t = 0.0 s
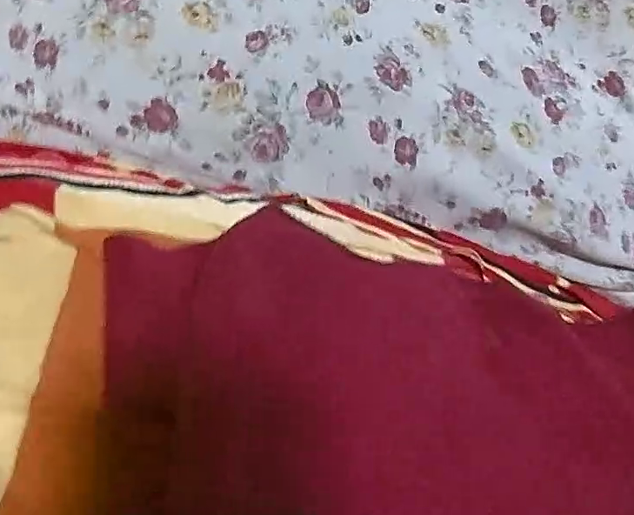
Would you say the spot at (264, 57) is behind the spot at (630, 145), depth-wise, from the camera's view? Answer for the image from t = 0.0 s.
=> no
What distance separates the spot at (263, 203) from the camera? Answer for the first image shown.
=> 36.5 centimeters
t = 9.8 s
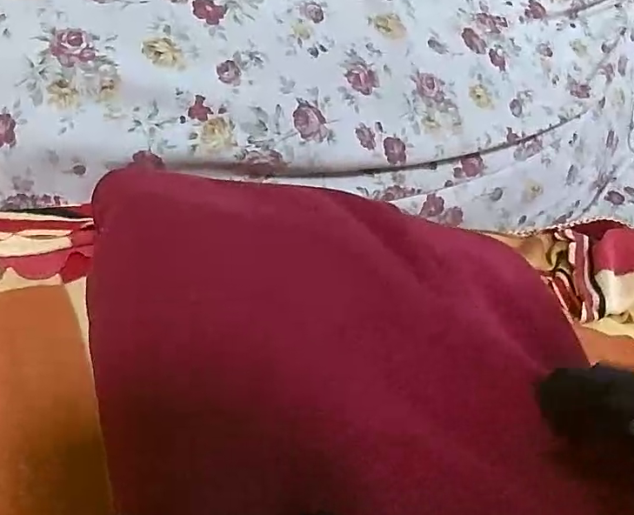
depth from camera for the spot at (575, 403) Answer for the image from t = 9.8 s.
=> 14.5 centimeters
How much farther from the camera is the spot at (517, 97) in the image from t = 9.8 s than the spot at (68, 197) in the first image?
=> 13.5 centimeters
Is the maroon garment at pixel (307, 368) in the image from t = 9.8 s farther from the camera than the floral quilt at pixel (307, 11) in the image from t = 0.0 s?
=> no
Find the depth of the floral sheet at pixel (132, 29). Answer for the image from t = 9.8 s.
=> 30.5 centimeters
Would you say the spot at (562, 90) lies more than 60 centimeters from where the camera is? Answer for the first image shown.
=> no
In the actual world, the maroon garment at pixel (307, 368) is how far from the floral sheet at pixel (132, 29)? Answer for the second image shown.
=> 26.2 centimeters
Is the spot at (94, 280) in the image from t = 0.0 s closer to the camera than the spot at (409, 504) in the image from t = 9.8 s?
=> no
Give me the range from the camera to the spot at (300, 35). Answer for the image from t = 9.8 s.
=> 35.9 centimeters
